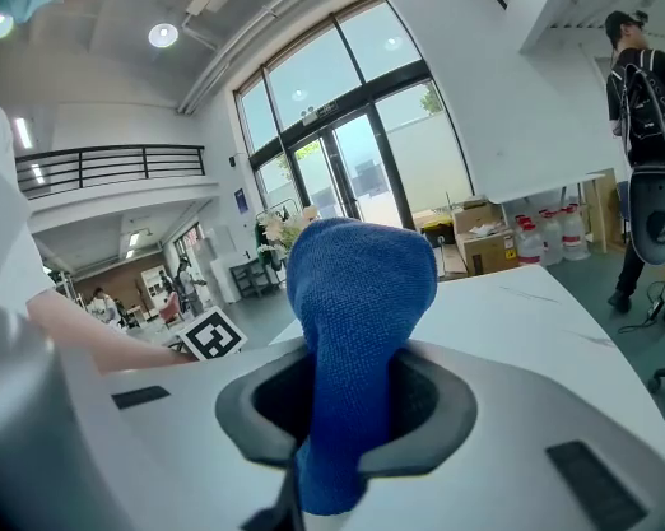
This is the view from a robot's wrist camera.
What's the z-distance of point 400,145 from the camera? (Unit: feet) 7.2 ft.
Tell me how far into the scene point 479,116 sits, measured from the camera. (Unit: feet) 4.5 ft.
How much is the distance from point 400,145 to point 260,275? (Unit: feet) 11.2 ft.
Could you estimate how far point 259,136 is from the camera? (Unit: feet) 10.3 ft.
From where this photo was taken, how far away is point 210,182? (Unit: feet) 11.9 ft.
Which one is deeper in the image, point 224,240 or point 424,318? Point 224,240.
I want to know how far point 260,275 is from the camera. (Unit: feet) 12.6 ft.
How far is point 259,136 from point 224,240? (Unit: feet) 7.5 ft.
